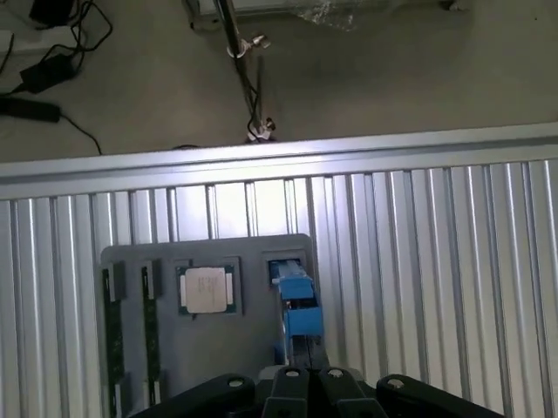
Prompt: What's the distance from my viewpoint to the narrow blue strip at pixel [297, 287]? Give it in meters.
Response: Looking through the camera, the narrow blue strip at pixel [297, 287] is about 0.182 m away.

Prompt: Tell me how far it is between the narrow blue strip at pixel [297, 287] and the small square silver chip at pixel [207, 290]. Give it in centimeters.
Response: The distance separating the narrow blue strip at pixel [297, 287] and the small square silver chip at pixel [207, 290] is roughly 15.5 cm.

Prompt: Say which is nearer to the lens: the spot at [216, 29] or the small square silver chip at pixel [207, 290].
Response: Of the spot at [216, 29] and the small square silver chip at pixel [207, 290], the shallower in depth is the small square silver chip at pixel [207, 290].

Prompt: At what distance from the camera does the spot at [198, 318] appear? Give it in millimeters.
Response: In this image, the depth of the spot at [198, 318] is roughly 326 mm.

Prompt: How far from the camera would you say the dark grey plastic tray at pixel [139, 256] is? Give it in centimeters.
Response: Relative to the camera, the dark grey plastic tray at pixel [139, 256] sits at a depth of 33.0 cm.

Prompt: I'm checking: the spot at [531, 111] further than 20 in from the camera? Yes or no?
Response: yes

